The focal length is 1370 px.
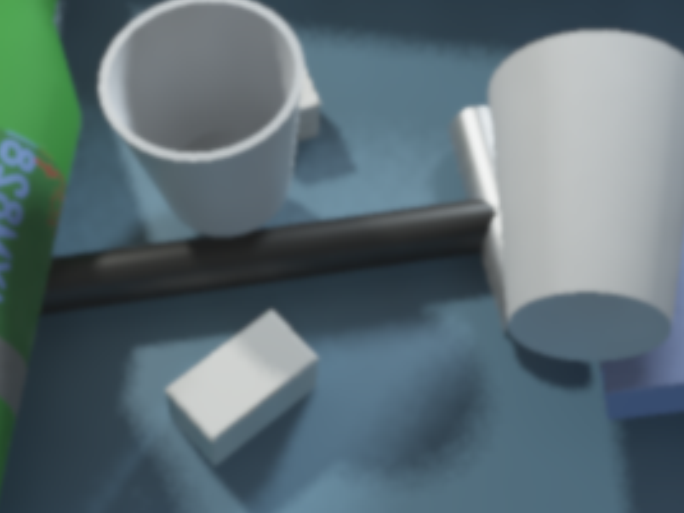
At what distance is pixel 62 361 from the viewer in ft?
1.955

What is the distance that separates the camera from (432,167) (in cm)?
65.6

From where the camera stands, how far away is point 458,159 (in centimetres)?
64.2

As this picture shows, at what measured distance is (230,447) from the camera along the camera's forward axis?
0.572 meters

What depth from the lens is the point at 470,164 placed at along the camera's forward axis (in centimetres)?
63.2

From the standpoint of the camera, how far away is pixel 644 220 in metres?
0.509

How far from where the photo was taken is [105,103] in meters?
0.548

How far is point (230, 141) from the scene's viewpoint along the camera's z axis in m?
0.624

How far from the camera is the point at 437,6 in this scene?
0.706m
